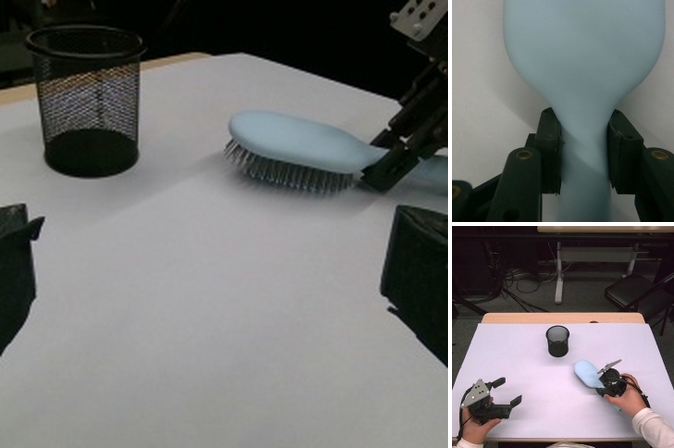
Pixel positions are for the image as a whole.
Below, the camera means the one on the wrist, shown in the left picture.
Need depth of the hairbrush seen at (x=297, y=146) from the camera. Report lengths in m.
0.33m.
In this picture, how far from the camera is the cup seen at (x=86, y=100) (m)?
0.29m.
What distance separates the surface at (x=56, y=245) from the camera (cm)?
26cm.
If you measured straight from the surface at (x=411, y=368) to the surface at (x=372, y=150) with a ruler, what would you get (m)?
0.19m.
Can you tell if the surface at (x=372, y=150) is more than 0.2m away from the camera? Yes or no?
Yes.
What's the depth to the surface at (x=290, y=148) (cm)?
33cm.
